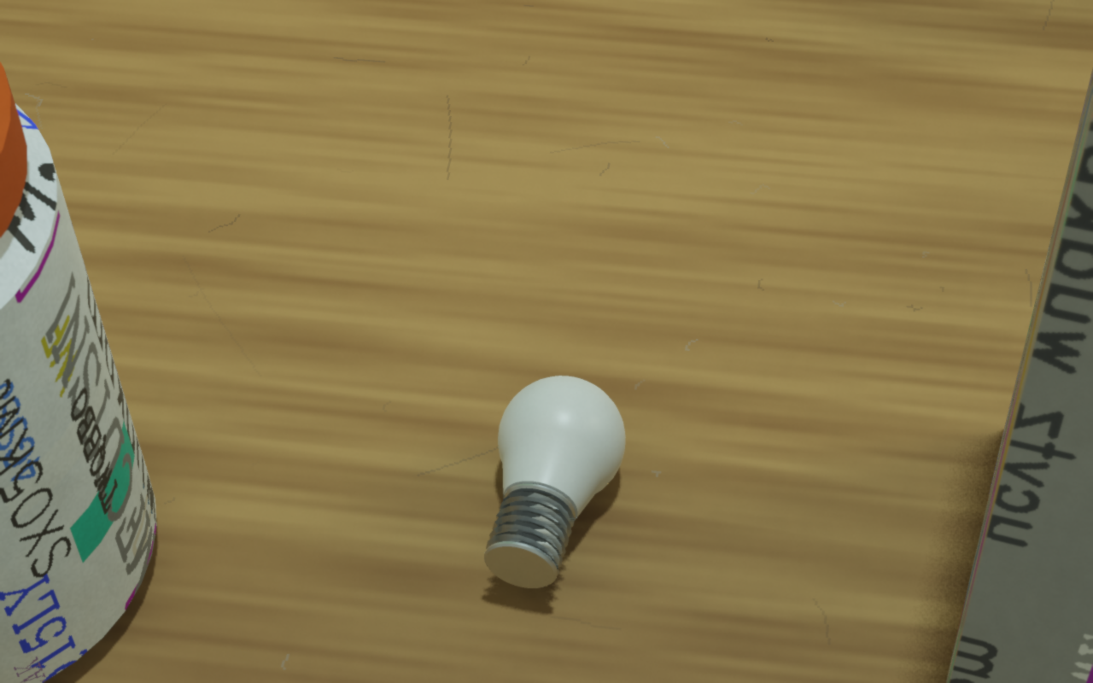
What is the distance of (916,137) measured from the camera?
17.31 inches

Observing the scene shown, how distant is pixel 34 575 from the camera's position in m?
0.332

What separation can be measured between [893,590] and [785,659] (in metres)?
0.025

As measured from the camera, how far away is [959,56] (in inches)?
17.94

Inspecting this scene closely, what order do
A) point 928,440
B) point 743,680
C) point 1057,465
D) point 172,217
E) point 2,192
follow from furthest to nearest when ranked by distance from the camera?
point 172,217, point 928,440, point 743,680, point 2,192, point 1057,465

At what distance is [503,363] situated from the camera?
0.402 meters

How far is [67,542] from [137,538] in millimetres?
25

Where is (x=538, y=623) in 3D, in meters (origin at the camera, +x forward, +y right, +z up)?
(0.363, -0.001, -0.051)

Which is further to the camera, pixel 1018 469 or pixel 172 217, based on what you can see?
pixel 172 217

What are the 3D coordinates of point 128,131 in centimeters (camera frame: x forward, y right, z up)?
(44.8, -9.3, 4.7)

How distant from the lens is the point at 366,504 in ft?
1.251

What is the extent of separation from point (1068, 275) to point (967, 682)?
89 mm

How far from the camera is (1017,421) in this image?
246mm

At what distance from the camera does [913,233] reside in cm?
42.2

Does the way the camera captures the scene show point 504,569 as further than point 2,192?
Yes

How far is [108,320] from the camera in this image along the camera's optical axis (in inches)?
16.23

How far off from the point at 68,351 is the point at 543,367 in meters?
0.114
